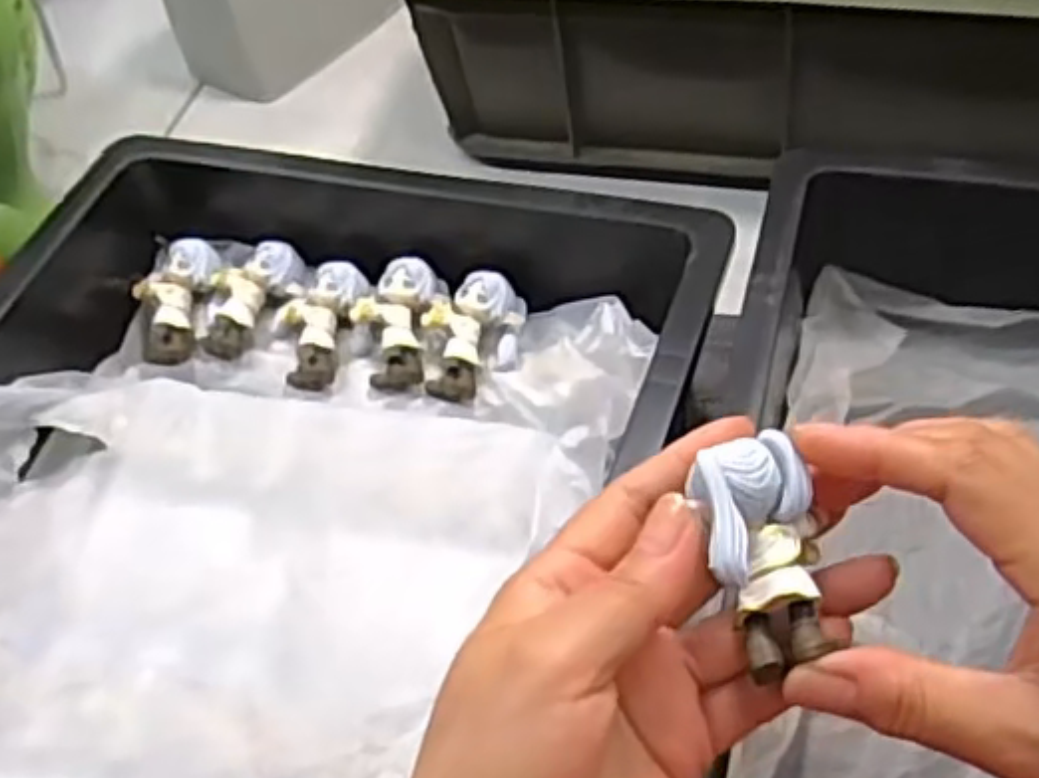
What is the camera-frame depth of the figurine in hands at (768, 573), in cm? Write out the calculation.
Edges: (733, 440), (801, 666)
Physical span across the line of sight ≈ 5.9 cm
Span in pixels = √((801 - 733)² + (666 - 440)²) = 236 px
Focal length ≈ 1130 px
Distance = focal length × physical span / span in pixels = 1130 × 5.9 / 236 = 28.2 cm
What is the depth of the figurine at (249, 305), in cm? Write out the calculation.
Edges: (289, 243), (203, 351)
Physical span across the line of sight ≈ 6.3 cm
Span in pixels = √((289 - 203)² + (351 - 243)²) = 138 px
Distance = focal length × physical span / span in pixels = 1130 × 6.3 / 138 = 51.6 cm
